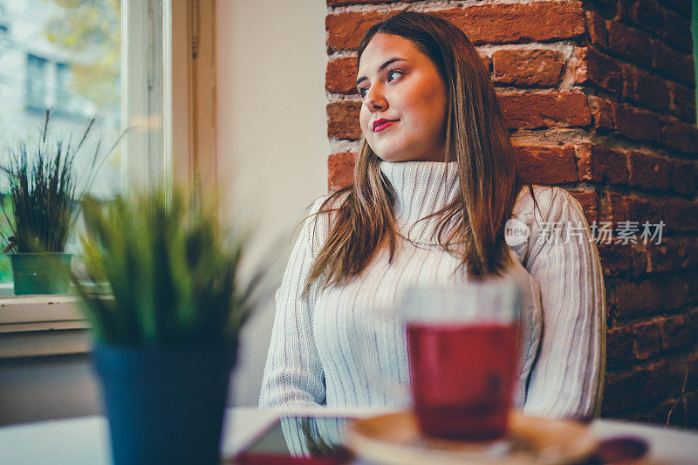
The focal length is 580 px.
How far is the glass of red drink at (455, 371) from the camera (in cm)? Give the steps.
Endpoints: (462, 284), (462, 441)
Real size ≈ 10.5 cm
Size in pixels = 441 - 284 = 157 px
Depth = focal length * real size / size in pixels = 580 * 10.5 / 157 = 38.8 cm
